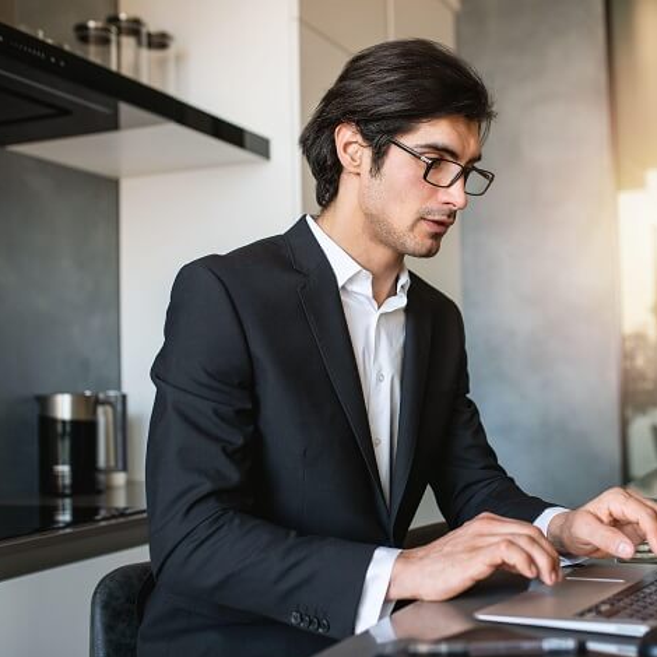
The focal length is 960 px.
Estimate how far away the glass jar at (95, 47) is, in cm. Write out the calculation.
Endpoints: (97, 19), (97, 63)
True size ≈ 10.8 cm
Size in pixels = 63 - 19 = 44 px
Distance = focal length · true size / size in pixels = 960 · 10.8 / 44 = 235.6 cm
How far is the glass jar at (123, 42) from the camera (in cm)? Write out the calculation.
Endpoints: (126, 13), (122, 74)
True size ≈ 15.5 cm
Size in pixels = √((126 - 122)² + (74 - 13)²) = 61 px
Distance = focal length · true size / size in pixels = 960 · 15.5 / 61 = 243.9 cm
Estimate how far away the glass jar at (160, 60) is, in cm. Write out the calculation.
Endpoints: (159, 29), (155, 88)
True size ≈ 15.8 cm
Size in pixels = √((159 - 155)² + (88 - 29)²) = 59 px
Distance = focal length · true size / size in pixels = 960 · 15.8 / 59 = 257.1 cm
